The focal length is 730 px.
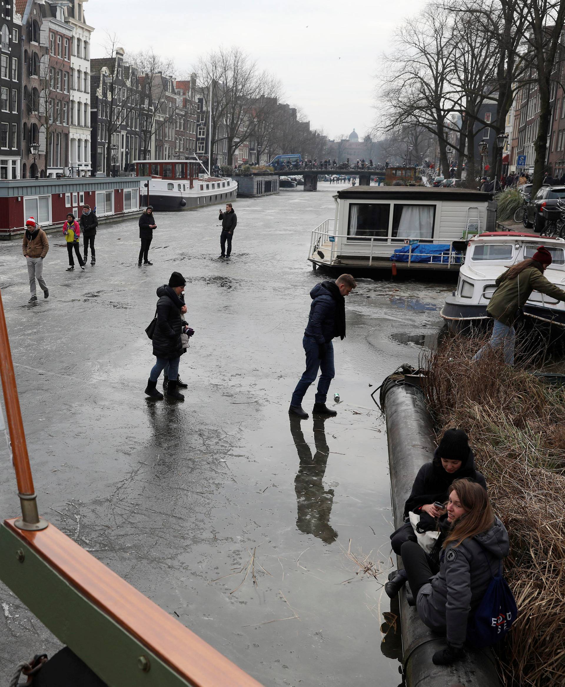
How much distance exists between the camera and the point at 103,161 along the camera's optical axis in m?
74.9

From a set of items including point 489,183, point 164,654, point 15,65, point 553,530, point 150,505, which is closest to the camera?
point 164,654

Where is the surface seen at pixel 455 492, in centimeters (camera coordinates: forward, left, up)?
(374, -89, -76)

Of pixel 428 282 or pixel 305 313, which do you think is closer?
pixel 305 313

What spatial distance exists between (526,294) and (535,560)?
532cm

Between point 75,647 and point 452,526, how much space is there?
246 centimetres

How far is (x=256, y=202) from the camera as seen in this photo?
60.8 m

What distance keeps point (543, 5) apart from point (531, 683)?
28953mm

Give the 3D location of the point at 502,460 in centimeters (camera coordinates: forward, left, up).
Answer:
(595, -180, -96)

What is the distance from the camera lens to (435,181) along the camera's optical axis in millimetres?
67125

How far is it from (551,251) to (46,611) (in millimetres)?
14049

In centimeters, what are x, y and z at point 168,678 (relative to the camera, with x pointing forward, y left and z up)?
(157, 24, -72)

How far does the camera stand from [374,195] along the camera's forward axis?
70.0 feet

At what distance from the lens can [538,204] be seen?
26703 millimetres

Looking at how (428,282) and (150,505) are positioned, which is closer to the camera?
(150,505)

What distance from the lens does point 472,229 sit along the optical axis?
21.4 meters

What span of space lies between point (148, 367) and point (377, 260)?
12.0 meters

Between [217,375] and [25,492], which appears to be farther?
[217,375]

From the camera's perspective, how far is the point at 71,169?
2527 inches

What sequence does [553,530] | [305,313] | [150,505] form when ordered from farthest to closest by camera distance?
[305,313] → [150,505] → [553,530]

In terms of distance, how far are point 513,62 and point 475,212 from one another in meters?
17.3

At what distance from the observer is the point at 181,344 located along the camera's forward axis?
9.20 m

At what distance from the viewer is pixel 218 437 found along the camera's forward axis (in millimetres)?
8055
